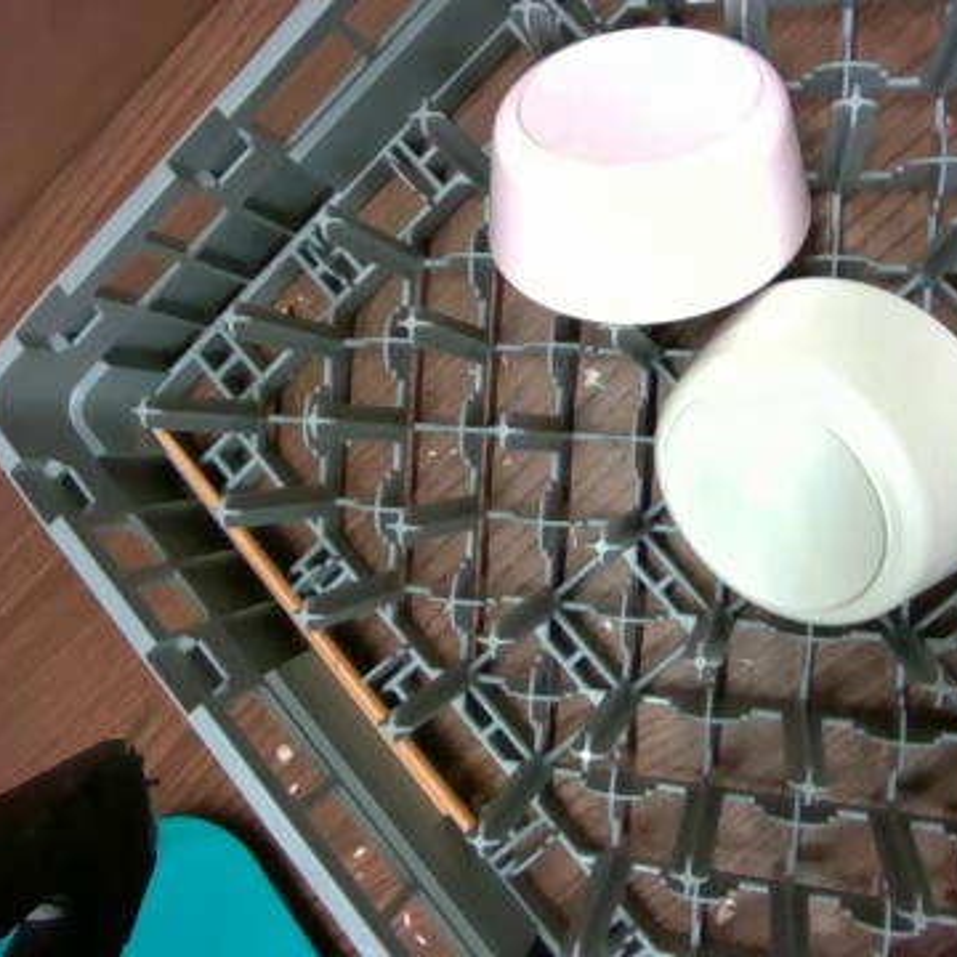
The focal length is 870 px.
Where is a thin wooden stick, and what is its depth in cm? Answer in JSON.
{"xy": [416, 756], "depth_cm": 38.6}
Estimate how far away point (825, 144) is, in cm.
32.5
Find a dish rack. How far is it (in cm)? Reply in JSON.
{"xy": [556, 756], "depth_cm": 38.8}
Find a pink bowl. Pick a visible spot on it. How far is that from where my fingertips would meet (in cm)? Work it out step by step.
Where the fingertips would meet: at (556, 791), depth: about 9.5 cm
Pink bowl: at (652, 187), depth: about 26.4 cm
Forward = object depth - fingertip depth = 26.4 - 9.5 = 16.9 cm
Right of the fingertips: about 2.9 cm
Down from the fingertips: about -12.3 cm
Total distance = sqrt(forward^2 + right^2 + down^2) = sqrt(16.9^2 + 2.9^2 + (-12.3)^2) = 21.1 cm
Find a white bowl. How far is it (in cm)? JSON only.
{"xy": [836, 439], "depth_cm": 24.9}
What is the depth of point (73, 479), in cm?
36.3
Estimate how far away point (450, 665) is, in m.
0.402
